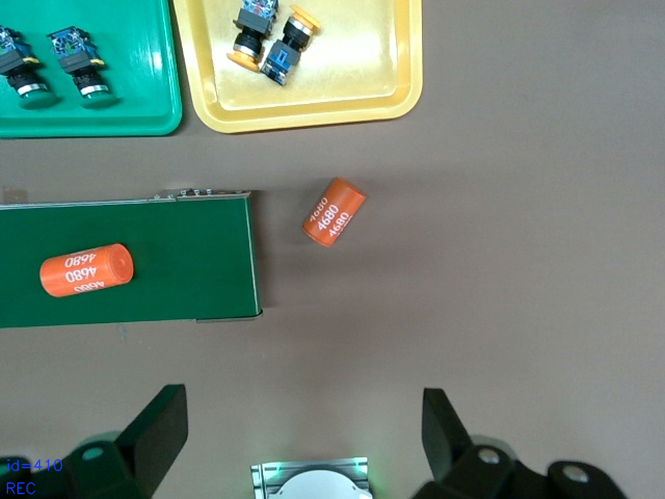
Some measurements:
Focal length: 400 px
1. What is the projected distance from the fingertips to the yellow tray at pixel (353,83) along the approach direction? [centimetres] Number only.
34.8
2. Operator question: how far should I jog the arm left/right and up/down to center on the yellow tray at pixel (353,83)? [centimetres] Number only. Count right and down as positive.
3.7, -22.3
